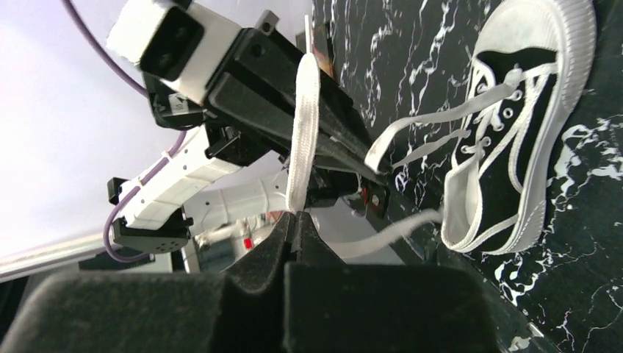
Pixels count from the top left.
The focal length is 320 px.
The point at (278, 136) nearer to the lens than the point at (279, 189)?
[A] Yes
[B] No
[A]

If I'm looking through this camera, how far away is the point at (174, 94)?
[A] 26.7 centimetres
[B] 48.0 centimetres
[C] 8.3 centimetres
[D] 14.9 centimetres
[A]

How much more distant from the viewpoint is the point at (601, 158) than the point at (351, 140)?
[A] 2.6 centimetres
[B] 5.6 centimetres
[B]

Need to know the nearer one: the point at (499, 86) or the point at (109, 118).
[A] the point at (499, 86)
[B] the point at (109, 118)
[A]

